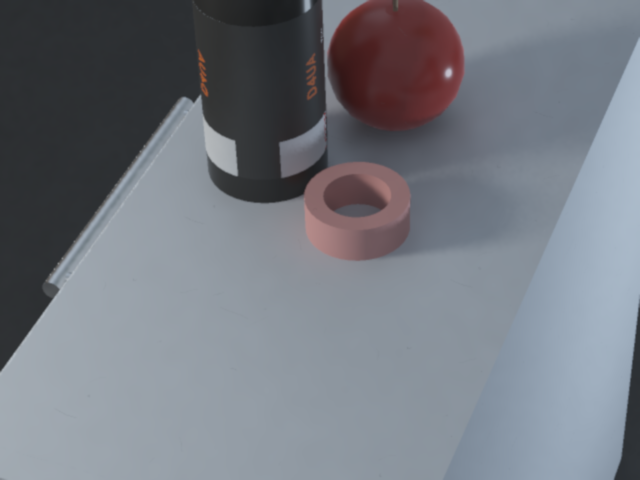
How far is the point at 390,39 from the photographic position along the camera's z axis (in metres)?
0.885

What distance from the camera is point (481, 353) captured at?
80.6 centimetres

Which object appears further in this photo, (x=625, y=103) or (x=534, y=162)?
(x=625, y=103)

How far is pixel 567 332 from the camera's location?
973mm

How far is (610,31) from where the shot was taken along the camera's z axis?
0.987 metres

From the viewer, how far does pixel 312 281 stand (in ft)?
2.771

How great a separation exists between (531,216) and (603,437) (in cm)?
37.7

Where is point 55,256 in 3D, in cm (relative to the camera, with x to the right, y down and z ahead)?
(-22.0, 1.4, 152.0)

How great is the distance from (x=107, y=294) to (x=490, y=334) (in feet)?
0.581

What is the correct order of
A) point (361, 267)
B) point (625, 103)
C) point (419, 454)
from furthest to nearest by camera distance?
point (625, 103) > point (361, 267) > point (419, 454)

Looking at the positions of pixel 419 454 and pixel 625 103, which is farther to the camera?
pixel 625 103

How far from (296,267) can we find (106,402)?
0.384 ft

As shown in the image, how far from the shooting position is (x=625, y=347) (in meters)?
1.216

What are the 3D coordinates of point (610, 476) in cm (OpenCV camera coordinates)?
(20.6, 16.8, 129.7)

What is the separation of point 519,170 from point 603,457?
15.45 inches

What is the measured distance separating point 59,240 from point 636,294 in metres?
0.539

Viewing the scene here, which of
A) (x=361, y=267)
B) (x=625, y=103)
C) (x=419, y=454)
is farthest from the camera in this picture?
(x=625, y=103)

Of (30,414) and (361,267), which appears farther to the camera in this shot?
(361,267)

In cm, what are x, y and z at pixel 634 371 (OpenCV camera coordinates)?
(24.1, 10.1, 139.9)

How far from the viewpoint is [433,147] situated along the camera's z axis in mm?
916

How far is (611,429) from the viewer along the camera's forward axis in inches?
48.94

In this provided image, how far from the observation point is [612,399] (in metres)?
1.212

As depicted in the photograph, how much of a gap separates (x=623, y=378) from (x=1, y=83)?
0.725m
